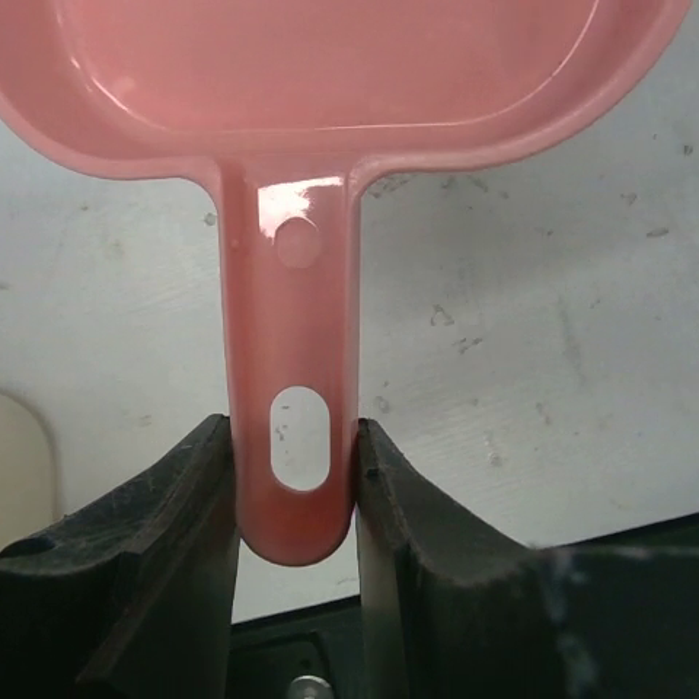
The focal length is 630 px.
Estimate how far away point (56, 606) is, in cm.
4.8
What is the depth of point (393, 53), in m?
0.129
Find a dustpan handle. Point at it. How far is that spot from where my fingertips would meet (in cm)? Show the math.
Where the fingertips would meet: pixel (294, 429), depth ≈ 14.9 cm
Dustpan handle: pixel (287, 222), depth ≈ 11.4 cm
Ahead = object depth - fingertip depth = 11.4 - 14.9 = -3.5 cm
Right of the fingertips ≈ 0.0 cm
Down from the fingertips ≈ -4.1 cm
Straight-line distance = √(ahead² + right² + down²) = √((-3.5)² + 0.0² + (-4.1)²) = 5.4 cm
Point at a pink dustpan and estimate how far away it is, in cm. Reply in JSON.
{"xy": [275, 101], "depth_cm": 13.3}
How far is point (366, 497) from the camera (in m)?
0.093
